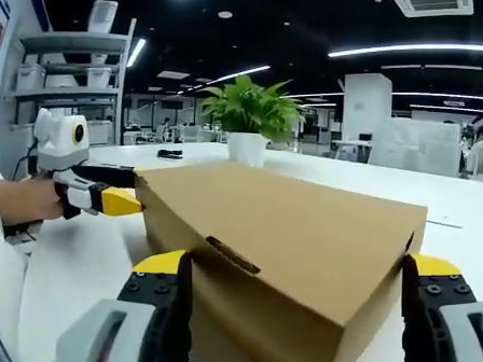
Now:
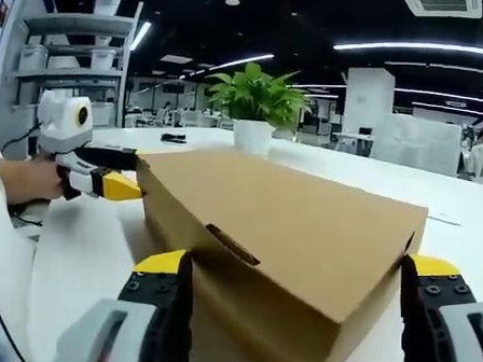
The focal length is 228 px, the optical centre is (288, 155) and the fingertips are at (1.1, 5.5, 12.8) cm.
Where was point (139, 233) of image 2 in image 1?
[142, 249]
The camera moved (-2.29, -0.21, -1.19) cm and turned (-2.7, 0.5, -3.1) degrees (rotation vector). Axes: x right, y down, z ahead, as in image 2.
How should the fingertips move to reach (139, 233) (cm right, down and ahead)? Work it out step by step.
In image 1: (142, 249)
Lens distortion: too large to triangulate
Depth ≈ 22.7 cm
Right of the camera ≈ -18.7 cm
Down from the camera ≈ 9.8 cm
From the fingertips = (right, down, depth) - fingertips = (-18.7, 9.8, 22.7) - (1.1, 5.5, 12.8) = (-19.8, 4.3, 9.9) cm
Between the fingers? no
